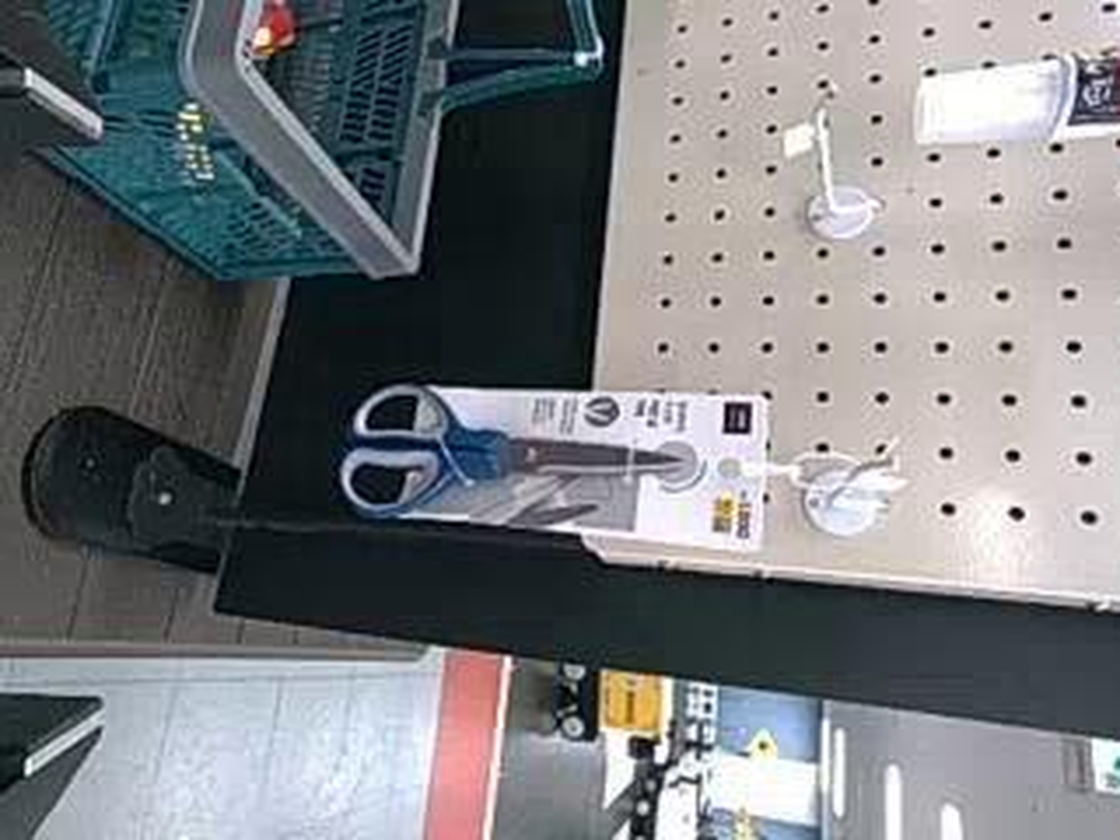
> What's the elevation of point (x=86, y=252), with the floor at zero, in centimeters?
Its height is 0.0 centimetres.
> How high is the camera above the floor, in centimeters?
The camera is at 36.3 centimetres.
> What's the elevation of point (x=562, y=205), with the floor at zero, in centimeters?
Its height is 23.3 centimetres.
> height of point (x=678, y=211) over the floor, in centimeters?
Its height is 31.5 centimetres.
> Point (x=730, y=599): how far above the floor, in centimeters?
Its height is 35.8 centimetres.
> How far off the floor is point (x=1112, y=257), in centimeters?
Its height is 53.5 centimetres.
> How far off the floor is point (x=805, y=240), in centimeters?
Its height is 38.9 centimetres.
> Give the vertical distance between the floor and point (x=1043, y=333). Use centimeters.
It's 50.4 centimetres up.
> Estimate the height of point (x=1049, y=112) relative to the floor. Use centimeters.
It's 48.0 centimetres up.
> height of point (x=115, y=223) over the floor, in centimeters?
Its height is 0.0 centimetres.
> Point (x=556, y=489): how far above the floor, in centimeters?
It's 28.0 centimetres up.
